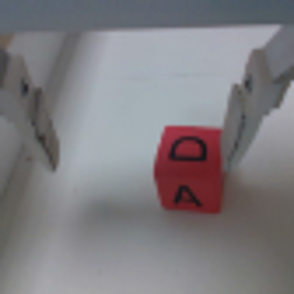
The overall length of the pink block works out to 43 mm.
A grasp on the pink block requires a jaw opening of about 31 mm.
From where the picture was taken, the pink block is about 180 mm away.
